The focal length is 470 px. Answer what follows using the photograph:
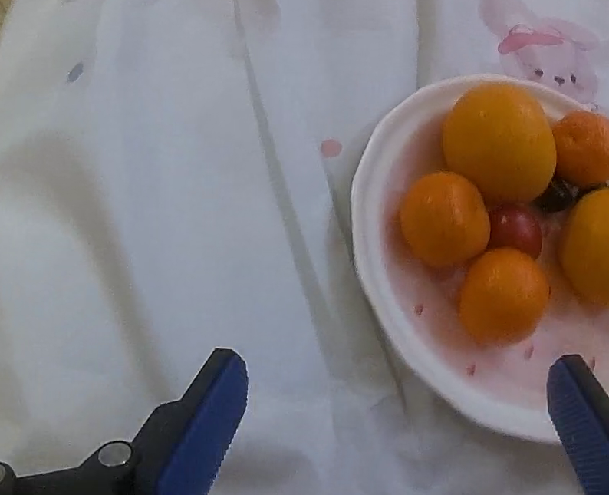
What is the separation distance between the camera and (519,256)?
7.28 inches

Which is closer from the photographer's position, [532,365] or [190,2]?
[532,365]

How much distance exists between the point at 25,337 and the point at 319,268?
0.13 metres

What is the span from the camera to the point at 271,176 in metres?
0.21

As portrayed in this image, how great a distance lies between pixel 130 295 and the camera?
177 millimetres

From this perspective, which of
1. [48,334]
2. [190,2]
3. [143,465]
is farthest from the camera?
[190,2]

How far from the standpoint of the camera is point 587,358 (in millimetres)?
205

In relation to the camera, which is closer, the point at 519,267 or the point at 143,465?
the point at 143,465

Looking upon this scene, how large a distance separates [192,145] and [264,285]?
0.07 meters

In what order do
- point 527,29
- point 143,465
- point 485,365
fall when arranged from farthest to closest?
point 527,29 → point 485,365 → point 143,465

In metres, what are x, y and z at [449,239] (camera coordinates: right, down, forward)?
(0.061, -0.003, 0.194)

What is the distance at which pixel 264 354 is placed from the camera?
18.7 cm

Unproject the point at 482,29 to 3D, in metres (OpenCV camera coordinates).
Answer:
(0.111, -0.143, 0.269)

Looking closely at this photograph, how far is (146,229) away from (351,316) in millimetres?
93

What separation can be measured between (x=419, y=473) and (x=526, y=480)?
0.05m

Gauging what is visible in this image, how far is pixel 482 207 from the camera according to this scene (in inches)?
7.89

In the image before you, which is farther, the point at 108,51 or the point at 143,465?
the point at 108,51

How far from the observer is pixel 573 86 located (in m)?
0.26

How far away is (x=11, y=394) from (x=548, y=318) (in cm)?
25.0

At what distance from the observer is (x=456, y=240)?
19.4 centimetres

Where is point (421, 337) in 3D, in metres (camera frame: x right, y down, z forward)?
(0.049, 0.038, 0.193)

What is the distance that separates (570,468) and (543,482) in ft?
0.05

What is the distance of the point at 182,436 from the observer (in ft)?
0.28
